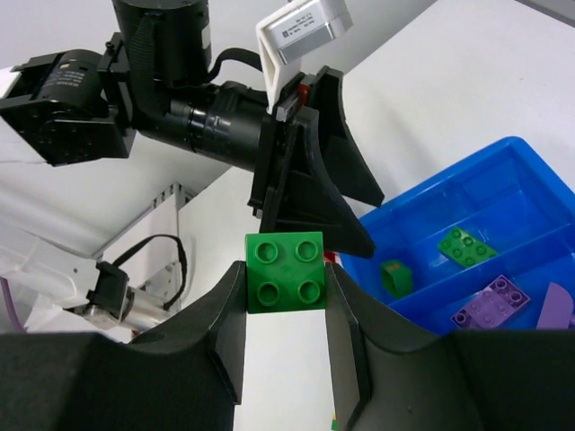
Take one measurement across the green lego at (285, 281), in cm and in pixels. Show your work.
Physical span ≈ 3.1 cm
Endpoints: (284, 233), (287, 310)
Apparent span = sqrt((287 - 284)^2 + (310 - 233)^2) = 77 px
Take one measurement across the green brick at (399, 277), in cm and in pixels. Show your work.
Physical span ≈ 3.0 cm
Endpoints: (383, 281), (410, 276)
Apparent span = sqrt((410 - 383)^2 + (281 - 276)^2) = 27 px
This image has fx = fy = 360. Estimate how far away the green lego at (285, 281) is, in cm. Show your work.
Depth = focal length * physical span / apparent span = 360 * 3.1 / 77 = 14.5 cm
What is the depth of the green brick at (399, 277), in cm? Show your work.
Depth = focal length * physical span / apparent span = 360 * 3.0 / 27 = 40.0 cm
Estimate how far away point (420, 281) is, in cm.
39.1
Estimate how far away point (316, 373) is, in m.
0.42
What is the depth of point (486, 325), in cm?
31.5
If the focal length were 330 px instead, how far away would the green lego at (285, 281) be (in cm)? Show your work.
Depth = focal length * physical span / apparent span = 330 * 3.1 / 77 = 13.3 cm
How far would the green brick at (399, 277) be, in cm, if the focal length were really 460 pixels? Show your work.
Depth = focal length * physical span / apparent span = 460 * 3.0 / 27 = 51.1 cm
